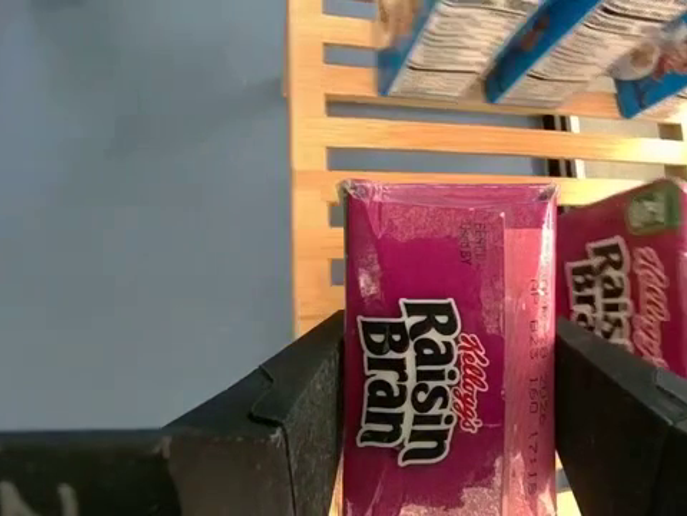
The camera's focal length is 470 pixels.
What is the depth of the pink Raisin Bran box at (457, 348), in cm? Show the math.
Actual span ≈ 3.8 cm
Opposite edges: (345, 348), (553, 348)
Span in pixels = 553 - 345 = 208 px
Distance = focal length * actual span / span in pixels = 470 * 3.8 / 208 = 8.6 cm
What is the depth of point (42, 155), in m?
0.335
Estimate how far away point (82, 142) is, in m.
0.344
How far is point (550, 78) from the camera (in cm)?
21.9
